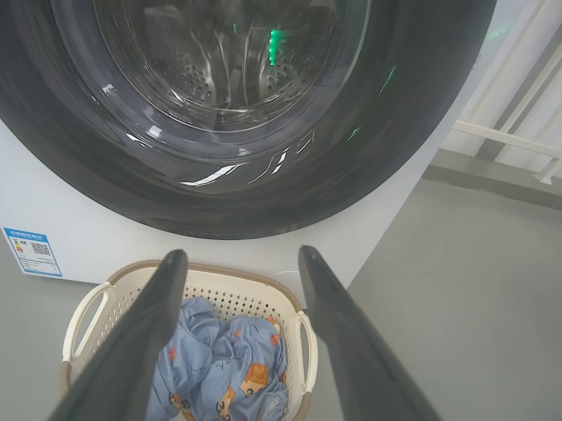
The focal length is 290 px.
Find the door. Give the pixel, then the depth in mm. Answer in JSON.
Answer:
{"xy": [52, 147], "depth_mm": 298}

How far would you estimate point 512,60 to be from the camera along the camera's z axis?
1.230 meters

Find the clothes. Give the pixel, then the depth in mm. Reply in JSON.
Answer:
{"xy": [228, 363], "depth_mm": 398}

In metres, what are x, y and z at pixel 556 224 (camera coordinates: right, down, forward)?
(1.195, 0.060, 1.317)

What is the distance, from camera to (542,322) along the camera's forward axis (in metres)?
0.779

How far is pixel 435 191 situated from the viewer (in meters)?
1.263

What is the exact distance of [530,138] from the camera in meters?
1.452

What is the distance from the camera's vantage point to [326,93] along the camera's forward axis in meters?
0.331

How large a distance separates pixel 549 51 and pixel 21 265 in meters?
1.874

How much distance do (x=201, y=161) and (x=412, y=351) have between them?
56.7 cm

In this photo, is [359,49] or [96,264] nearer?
[359,49]

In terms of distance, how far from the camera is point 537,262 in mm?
1017

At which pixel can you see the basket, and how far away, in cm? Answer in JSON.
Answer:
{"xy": [222, 292], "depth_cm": 47.0}

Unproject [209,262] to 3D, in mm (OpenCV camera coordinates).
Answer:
(-120, 89, 471)

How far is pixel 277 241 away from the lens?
1.482 ft

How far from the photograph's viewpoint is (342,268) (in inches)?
19.80

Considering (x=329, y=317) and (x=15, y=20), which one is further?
(x=15, y=20)

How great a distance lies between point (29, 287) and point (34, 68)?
412 millimetres

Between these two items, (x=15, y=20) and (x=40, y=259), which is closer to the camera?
(x=15, y=20)

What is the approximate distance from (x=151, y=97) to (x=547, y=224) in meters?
1.603
